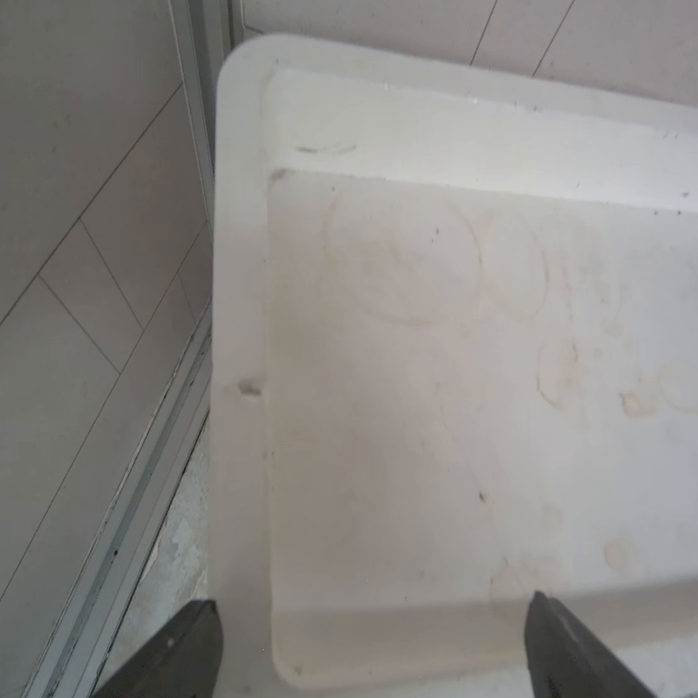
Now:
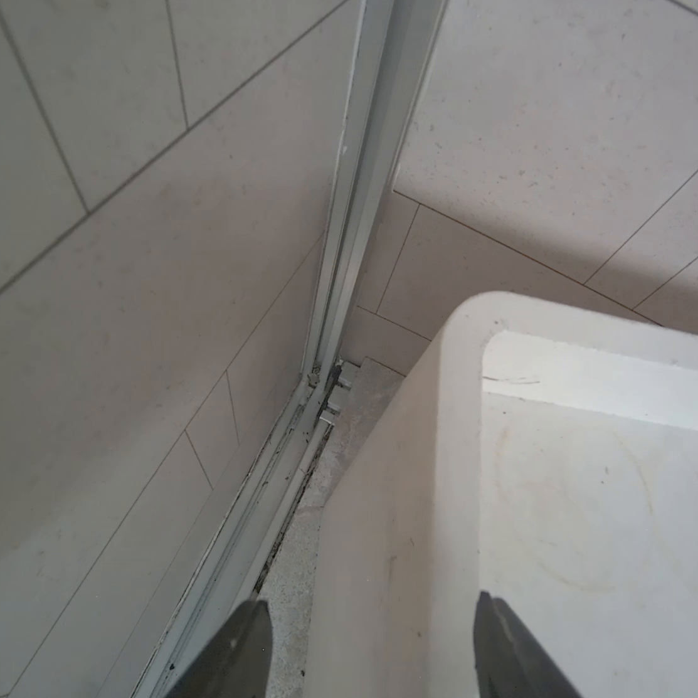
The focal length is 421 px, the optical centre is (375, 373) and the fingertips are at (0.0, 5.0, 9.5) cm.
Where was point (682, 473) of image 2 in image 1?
[514, 229]
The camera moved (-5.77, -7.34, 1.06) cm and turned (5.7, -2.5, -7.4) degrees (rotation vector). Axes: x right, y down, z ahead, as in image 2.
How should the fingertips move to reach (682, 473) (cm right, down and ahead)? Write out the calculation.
Same point in image 1: (514, 229)
Lens distortion: small
Corrected for the turn = (514, 229) rotated by (-5.7, 2.5, 7.4) degrees = (545, 292)
Parallax in y = 292 - 473 = -181 px
Pixels from centre = 292 - 373 = -81 px
Depth = (focal length * move down - pixels from centre * move ahead) / parallax = (421 * (-7.34) - (-81) * 1.06) / (-181) = (-3090.14 - (-85.86)) / (-181) = -3004.28 / (-181) = 16.6 cm
Right of the camera ~ 12.2 cm
Down from the camera ~ 3.7 cm
From the fingertips = (right, down, depth) - fingertips = (12.2, 3.7, 16.6) - (0.0, 5.0, 9.5) = (12.2, -1.3, 7.1) cm
Between the fingers? no
